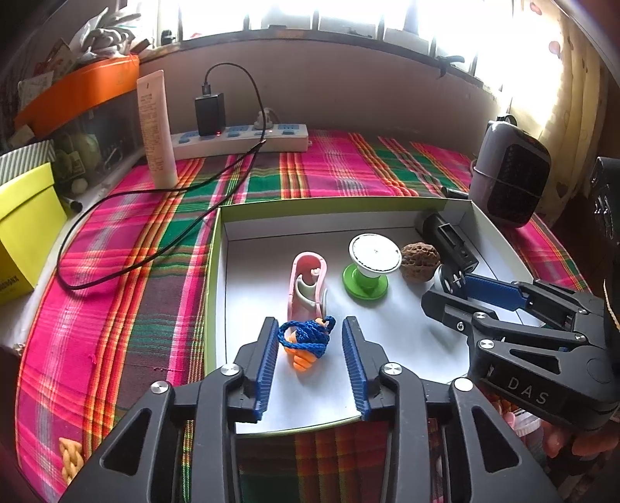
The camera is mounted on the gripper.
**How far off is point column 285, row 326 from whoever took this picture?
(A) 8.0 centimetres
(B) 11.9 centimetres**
(B)

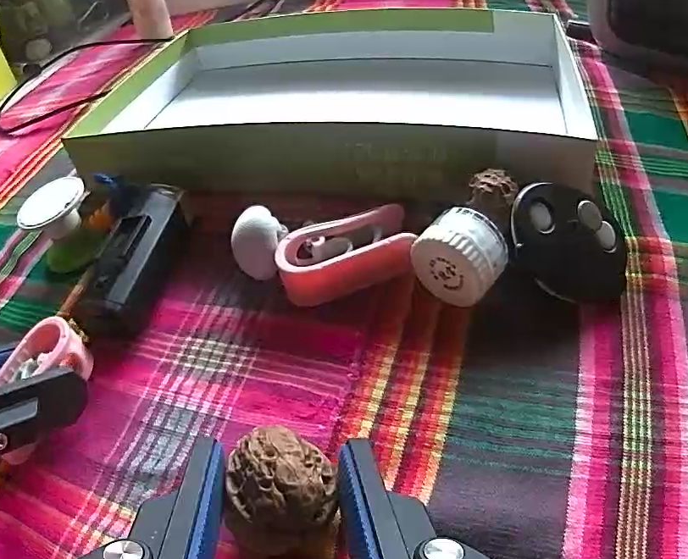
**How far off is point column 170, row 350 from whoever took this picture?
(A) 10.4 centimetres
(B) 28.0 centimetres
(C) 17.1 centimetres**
(C)

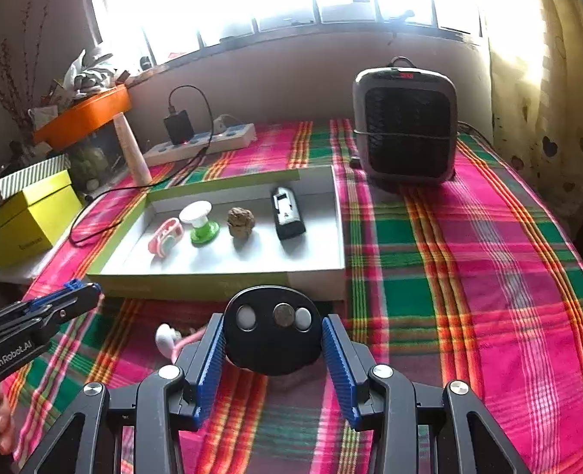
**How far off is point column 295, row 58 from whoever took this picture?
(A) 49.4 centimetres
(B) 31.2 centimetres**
(A)

